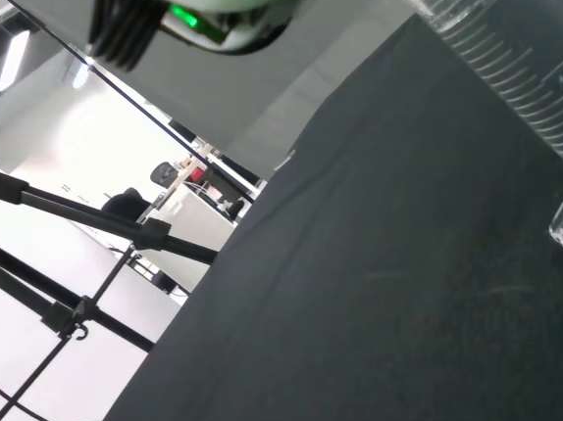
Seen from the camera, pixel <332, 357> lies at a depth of 25 centimetres.
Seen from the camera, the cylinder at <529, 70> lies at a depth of 14 centimetres.
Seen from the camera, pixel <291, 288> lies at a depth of 37 centimetres.
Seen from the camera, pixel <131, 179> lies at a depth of 575 centimetres.
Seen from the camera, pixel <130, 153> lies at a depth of 569 centimetres.
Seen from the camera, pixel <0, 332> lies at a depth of 201 centimetres.
